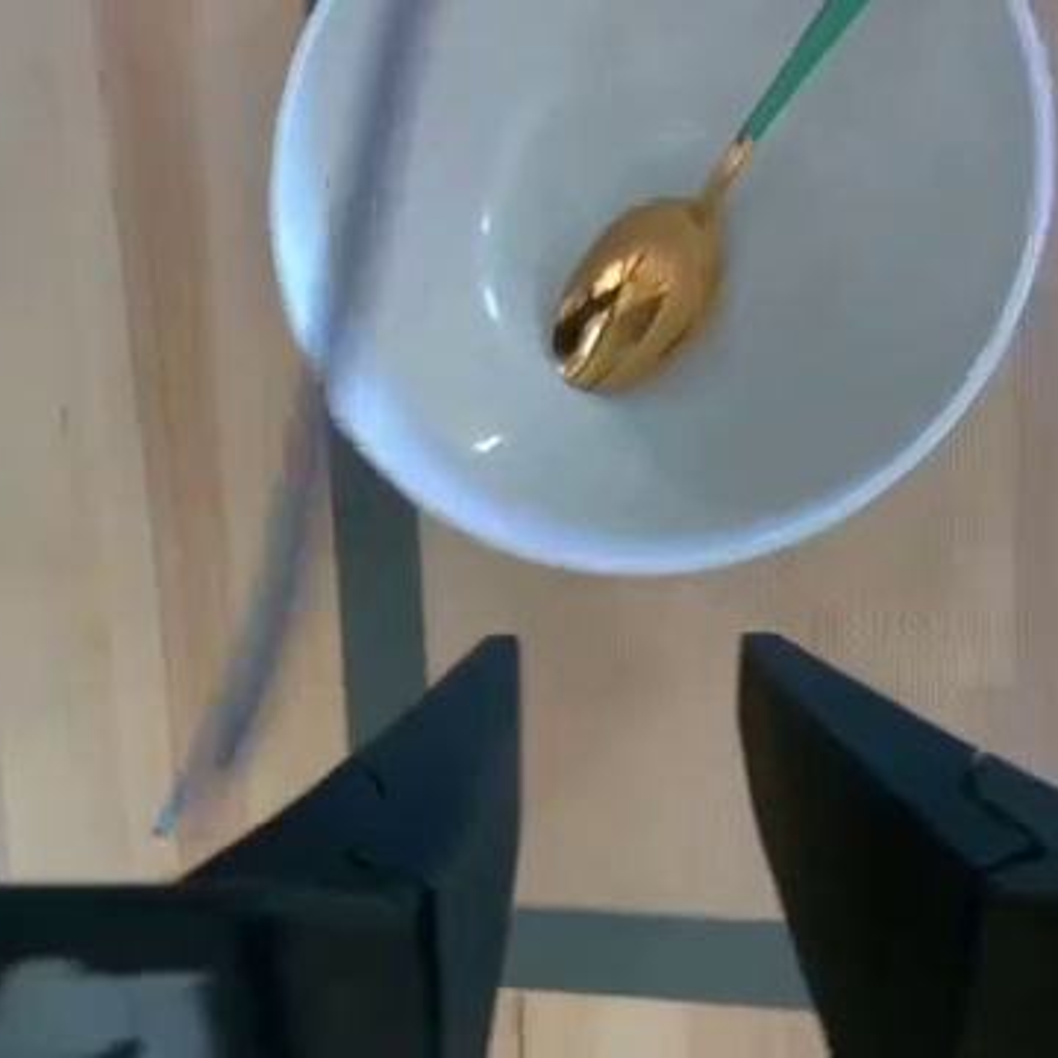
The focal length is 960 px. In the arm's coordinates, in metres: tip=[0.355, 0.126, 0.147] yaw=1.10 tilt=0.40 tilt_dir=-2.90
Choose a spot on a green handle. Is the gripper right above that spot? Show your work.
Green handle: pixel (806, 66)
Spot straight below the gripper: (752, 558)
Offset right in the picture ≈ 0.014 m
Offset up in the picture ≈ 0.106 m
Picture right, in the arm's axes = (cos(yaw), sin(yaw)) = (cos(1.10), sin(1.10)) = (0.454, 0.891)
Picture up, in the arm's axes = (-sin(yaw), cos(yaw)) = (-0.891, 0.454)
Move = offset right × picture right + offset up × picture up = 0.014 × (0.454, 0.891) + 0.106 × (-0.891, 0.454) = (-0.088, 0.061) m
Goal = tip + move = (0.355, 0.126) + (-0.088, 0.061) = (0.267, 0.187) m
Distance to move = √((-0.088)² + 0.061²) = 0.107 m
Lined up (within 0.02 m)? 0.107 ≥ 0.02, so no
